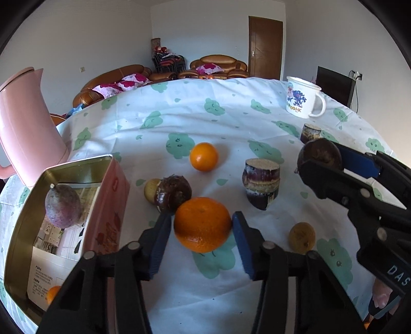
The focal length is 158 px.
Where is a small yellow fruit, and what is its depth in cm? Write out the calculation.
Position in the image: (150, 190)
Opposite edges: (148, 201), (153, 178)
Size in pixels = √((153 - 148)² + (201 - 178)²) = 24 px
Actual size ≈ 2.4 cm
Depth = focal length · actual size / size in pixels = 158 · 2.4 / 24 = 15.8 cm
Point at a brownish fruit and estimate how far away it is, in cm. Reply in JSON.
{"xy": [301, 236], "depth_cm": 10.6}
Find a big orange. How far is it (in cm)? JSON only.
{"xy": [203, 224], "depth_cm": 10.8}
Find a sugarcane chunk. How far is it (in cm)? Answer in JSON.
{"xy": [262, 184], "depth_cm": 13.9}
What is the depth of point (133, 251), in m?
0.069
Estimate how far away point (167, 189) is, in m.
0.134
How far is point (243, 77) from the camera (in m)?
2.687
